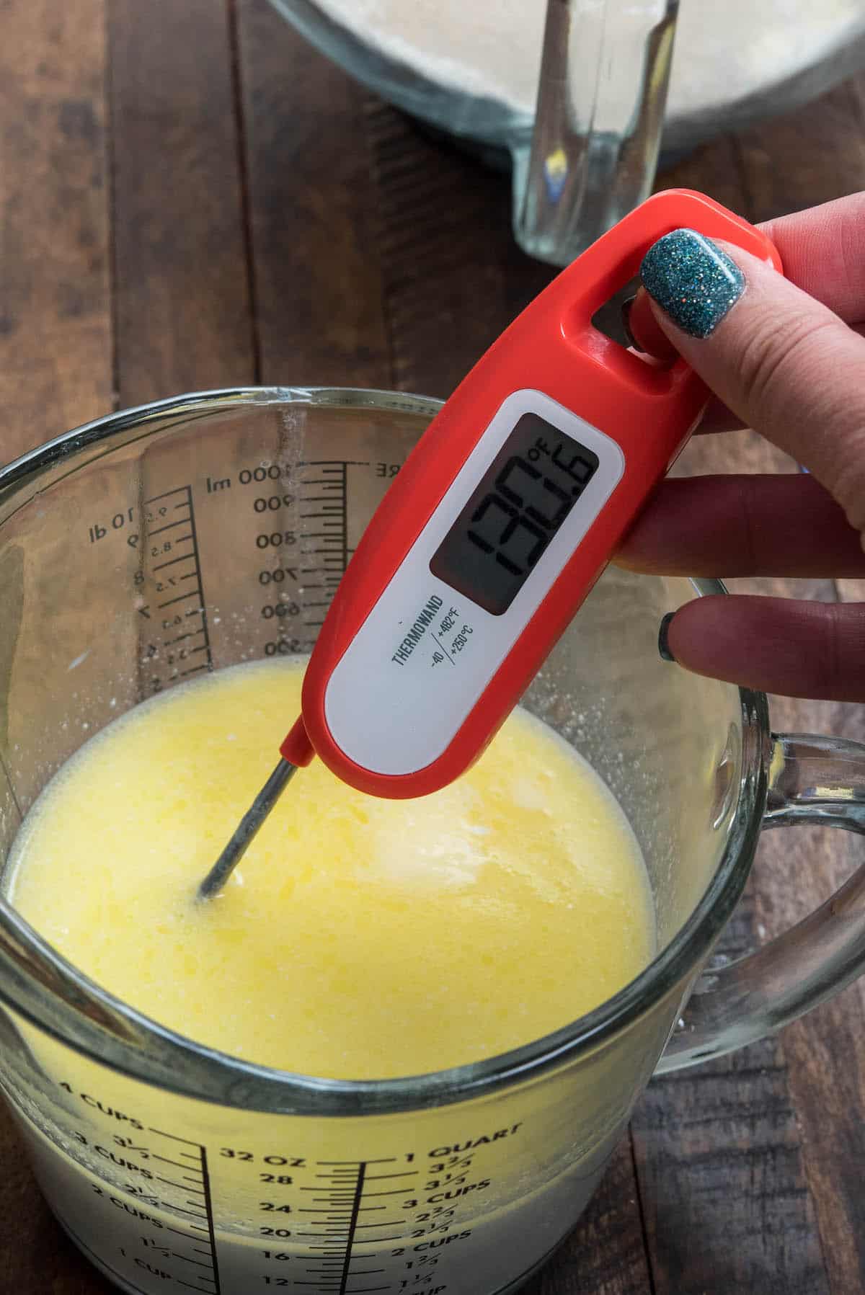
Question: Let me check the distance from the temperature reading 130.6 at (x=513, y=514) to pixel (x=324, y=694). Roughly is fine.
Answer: 0.05m

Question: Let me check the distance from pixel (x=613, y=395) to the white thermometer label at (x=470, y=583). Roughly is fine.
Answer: 0.05m

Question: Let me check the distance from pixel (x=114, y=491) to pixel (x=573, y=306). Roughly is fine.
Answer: 0.12m

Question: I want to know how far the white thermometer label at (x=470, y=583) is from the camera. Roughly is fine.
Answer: 0.43m

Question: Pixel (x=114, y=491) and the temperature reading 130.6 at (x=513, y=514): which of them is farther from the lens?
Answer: pixel (x=114, y=491)

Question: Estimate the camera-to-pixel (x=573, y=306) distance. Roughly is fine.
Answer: 0.42m

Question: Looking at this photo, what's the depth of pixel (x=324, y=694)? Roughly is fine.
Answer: 0.44m

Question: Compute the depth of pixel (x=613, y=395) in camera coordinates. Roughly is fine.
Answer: 0.41m

